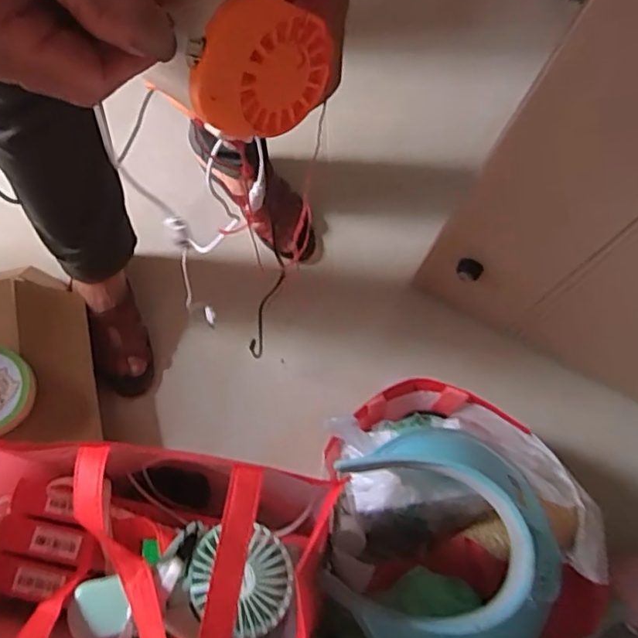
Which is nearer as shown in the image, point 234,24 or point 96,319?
point 234,24

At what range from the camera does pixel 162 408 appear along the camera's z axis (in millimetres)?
772

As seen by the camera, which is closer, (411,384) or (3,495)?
(3,495)

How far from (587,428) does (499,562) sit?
0.923 ft

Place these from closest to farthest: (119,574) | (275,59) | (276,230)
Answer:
(275,59)
(119,574)
(276,230)

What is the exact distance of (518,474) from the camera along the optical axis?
665 millimetres

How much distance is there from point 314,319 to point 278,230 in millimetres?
139

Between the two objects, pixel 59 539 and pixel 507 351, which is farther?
pixel 507 351

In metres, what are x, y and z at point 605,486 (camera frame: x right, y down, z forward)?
(0.372, 0.216, 0.831)

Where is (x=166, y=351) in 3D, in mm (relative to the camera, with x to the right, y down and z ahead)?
(-205, 43, 802)

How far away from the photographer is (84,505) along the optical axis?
0.45m

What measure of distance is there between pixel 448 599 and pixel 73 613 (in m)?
0.35

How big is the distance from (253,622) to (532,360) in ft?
1.73

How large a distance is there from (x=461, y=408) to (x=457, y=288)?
0.20 metres

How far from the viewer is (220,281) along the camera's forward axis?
0.85m

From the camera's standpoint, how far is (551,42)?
1.09 metres

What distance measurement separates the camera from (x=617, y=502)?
82.0 cm

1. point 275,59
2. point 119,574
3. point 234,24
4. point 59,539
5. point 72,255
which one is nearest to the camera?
point 234,24

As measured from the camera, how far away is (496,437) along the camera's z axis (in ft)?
2.34

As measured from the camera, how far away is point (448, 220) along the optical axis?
0.87 metres

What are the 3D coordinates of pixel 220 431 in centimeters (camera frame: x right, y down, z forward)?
(-12.7, 14.4, 78.0)

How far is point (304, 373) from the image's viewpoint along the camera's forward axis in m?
0.82
